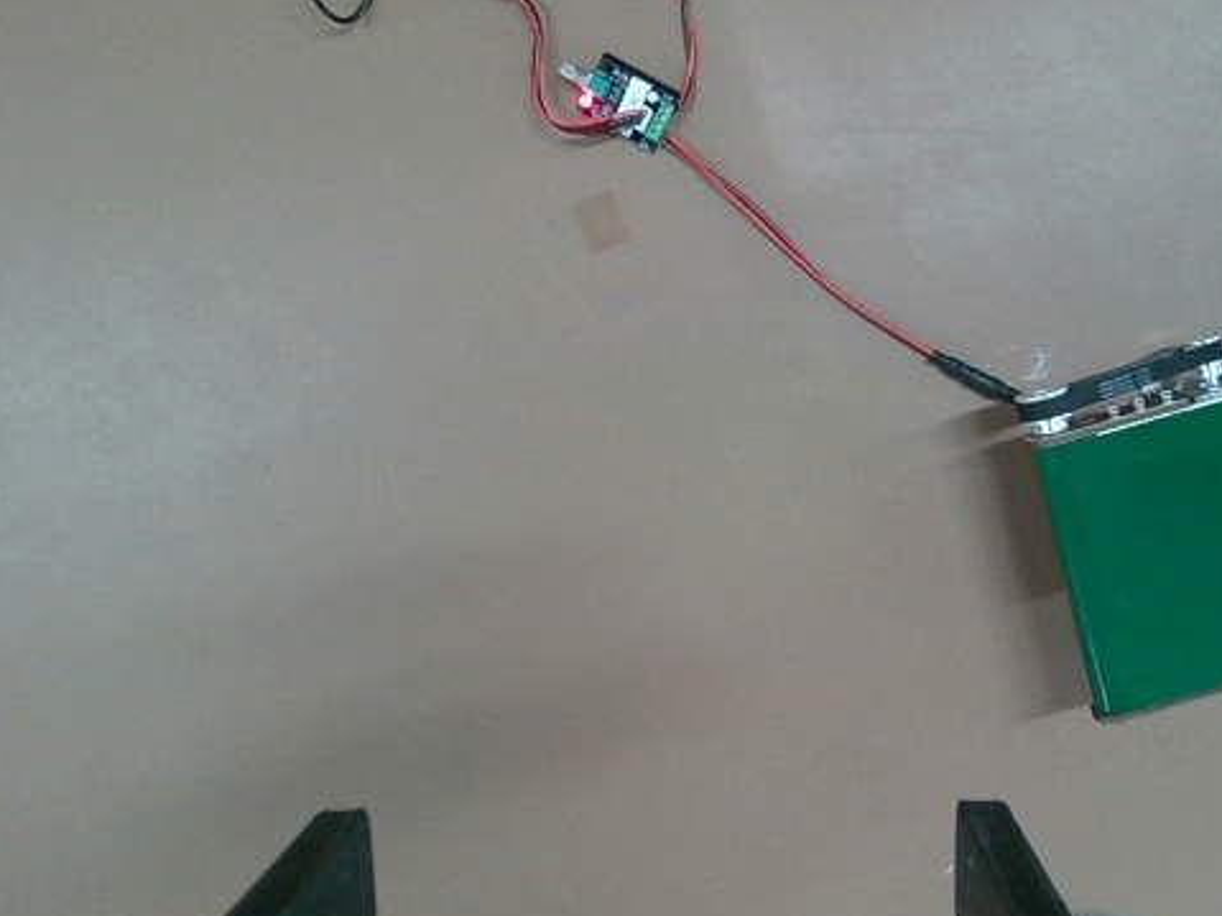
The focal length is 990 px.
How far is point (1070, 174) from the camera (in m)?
0.55
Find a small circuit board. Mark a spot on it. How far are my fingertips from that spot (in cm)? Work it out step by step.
Where the fingertips would meet: at (670, 829), depth ~ 16.4 cm
Small circuit board: at (613, 88), depth ~ 53.3 cm
Ahead = object depth - fingertip depth = 53.3 - 16.4 = 36.9 cm
Right of the fingertips ~ -5.4 cm
Down from the fingertips ~ -26.1 cm
Distance = sqrt(ahead**2 + right**2 + down**2) = sqrt(36.9**2 + (-5.4)**2 + (-26.1)**2) = 45.5 cm
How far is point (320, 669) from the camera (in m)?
0.58
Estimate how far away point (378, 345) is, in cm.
55.4
